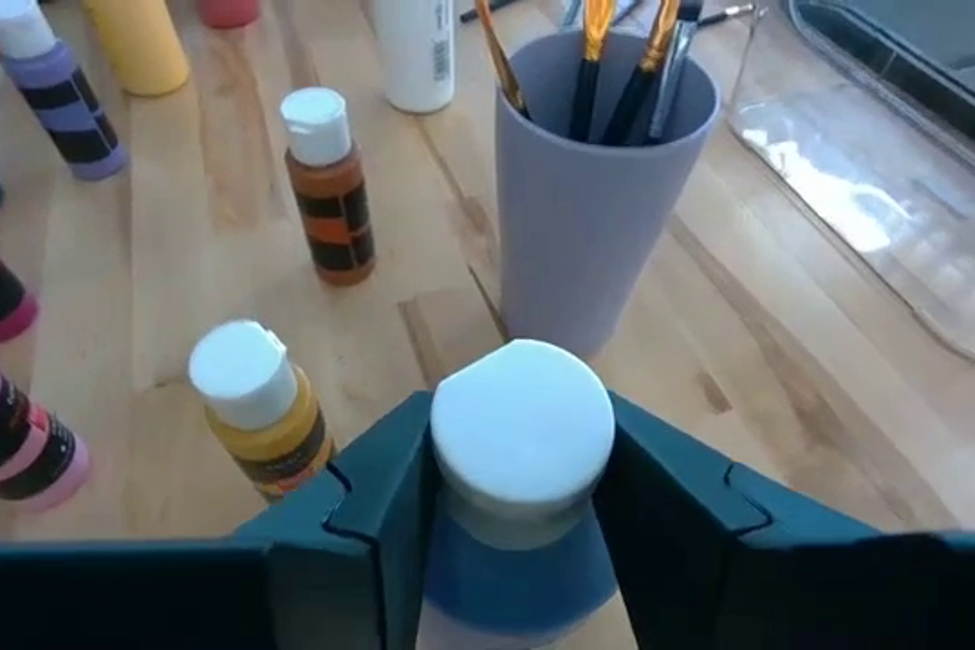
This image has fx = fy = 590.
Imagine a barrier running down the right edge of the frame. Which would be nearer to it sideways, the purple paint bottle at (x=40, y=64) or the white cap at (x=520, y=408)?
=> the white cap
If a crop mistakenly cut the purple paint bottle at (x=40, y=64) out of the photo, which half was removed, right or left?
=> left
